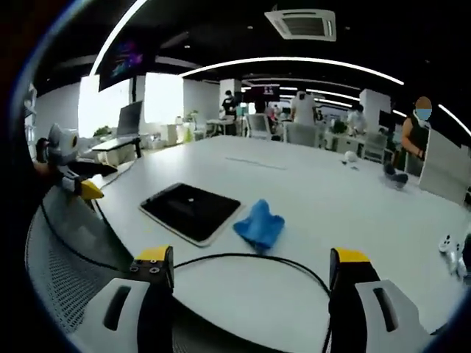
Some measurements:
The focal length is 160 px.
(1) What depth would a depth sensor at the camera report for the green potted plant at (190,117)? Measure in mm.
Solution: Approximately 3945 mm.
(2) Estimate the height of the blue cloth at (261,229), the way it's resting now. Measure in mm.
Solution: It's 36 mm tall.
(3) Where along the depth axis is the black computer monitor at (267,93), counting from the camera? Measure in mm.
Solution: Depth: 2713 mm.
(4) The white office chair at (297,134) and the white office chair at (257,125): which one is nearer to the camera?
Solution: Going with the white office chair at (297,134).
